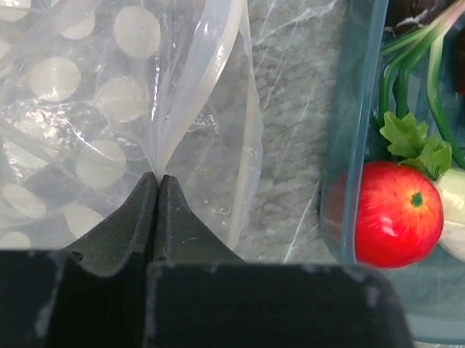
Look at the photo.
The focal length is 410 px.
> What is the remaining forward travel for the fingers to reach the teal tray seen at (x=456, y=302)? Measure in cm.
It's 4.9 cm.
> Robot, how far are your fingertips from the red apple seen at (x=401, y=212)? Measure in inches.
I'd put it at 8.0 in.
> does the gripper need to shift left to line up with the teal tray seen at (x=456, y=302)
No.
